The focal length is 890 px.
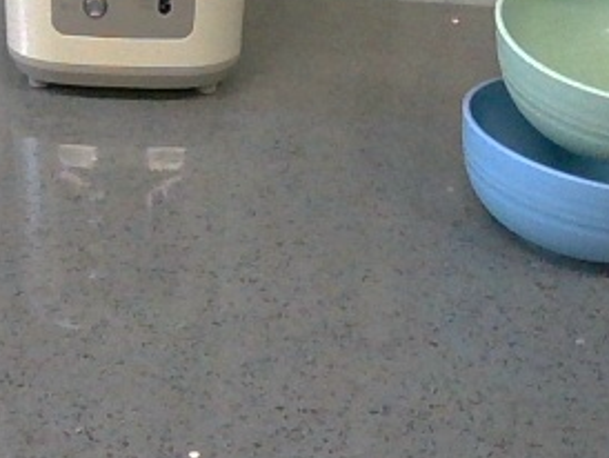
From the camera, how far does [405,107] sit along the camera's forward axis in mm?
617

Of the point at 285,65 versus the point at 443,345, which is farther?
the point at 285,65

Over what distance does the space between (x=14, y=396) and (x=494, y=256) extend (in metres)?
0.245

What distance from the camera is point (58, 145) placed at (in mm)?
516

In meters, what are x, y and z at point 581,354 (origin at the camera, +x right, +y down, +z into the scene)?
(0.114, 0.053, 0.391)

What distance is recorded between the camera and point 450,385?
1.189 feet

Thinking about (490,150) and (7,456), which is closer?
(7,456)

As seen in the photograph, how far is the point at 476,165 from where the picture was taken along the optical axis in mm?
453

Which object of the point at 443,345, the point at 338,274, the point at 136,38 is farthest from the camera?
the point at 136,38

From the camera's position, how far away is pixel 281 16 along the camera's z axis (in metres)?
0.779

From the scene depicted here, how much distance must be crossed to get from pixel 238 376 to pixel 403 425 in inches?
2.59

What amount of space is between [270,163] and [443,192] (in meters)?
0.099

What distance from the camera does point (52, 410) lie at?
321 mm

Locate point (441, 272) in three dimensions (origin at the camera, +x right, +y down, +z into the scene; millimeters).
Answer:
(64, 21, 437)

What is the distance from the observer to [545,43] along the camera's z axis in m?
0.488

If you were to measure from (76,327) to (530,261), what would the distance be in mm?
225

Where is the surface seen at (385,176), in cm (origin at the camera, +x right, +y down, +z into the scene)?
(4.5, -2.9, 52.2)

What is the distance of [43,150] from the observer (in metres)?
0.508

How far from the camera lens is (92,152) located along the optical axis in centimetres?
51.3

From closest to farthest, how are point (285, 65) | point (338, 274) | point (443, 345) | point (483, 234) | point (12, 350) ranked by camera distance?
point (12, 350)
point (443, 345)
point (338, 274)
point (483, 234)
point (285, 65)

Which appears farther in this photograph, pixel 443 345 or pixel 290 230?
pixel 290 230

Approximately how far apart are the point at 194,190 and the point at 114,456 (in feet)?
0.685

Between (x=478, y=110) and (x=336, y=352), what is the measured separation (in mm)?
177
